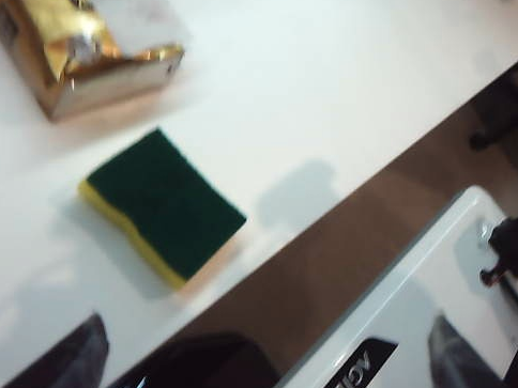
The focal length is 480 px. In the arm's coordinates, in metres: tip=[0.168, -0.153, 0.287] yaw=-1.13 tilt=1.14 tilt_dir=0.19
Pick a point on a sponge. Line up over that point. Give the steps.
Sponge: at (147, 190)
Spot straight below the gripper: below the picture
Gap right in the picture ≈ 0.004 m
Gap up in the picture ≈ 0.136 m
Picture right, in the arm's axes = (cos(yaw), sin(yaw)) = (cos(-1.13), sin(-1.13)) = (0.427, -0.904)
Picture up, in the arm's axes = (-sin(yaw), cos(yaw)) = (0.904, 0.427)
Move = gap right × picture right + gap up × picture up = 0.004 × (0.427, -0.904) + 0.136 × (0.904, 0.427) = (0.125, 0.054) m
Target = tip + move = (0.168, -0.153) + (0.125, 0.054) = (0.293, -0.099) m
Length of the move = √(0.125² + 0.054²) = 0.136 m
Lined up already (within 0.02 m)? 0.136 ≥ 0.02, so no
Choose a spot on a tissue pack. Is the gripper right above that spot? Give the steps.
Tissue pack: at (65, 52)
Spot straight below the gripper: below the picture
Gap right in the picture ≈ -0.071 m
Gap up in the picture ≈ 0.205 m
Picture right, in the arm's axes = (cos(yaw), sin(yaw)) = (cos(-1.13), sin(-1.13)) = (0.427, -0.904)
Picture up, in the arm's axes = (-sin(yaw), cos(yaw)) = (0.904, 0.427)
Move = gap right × picture right + gap up × picture up = -0.071 × (0.427, -0.904) + 0.205 × (0.904, 0.427) = (0.155, 0.152) m
Target = tip + move = (0.168, -0.153) + (0.155, 0.152) = (0.323, -0.001) m
Length of the move = √(0.155² + 0.152²) = 0.217 m
Lined up (within 0.02 m)? 0.217 ≥ 0.02, so no
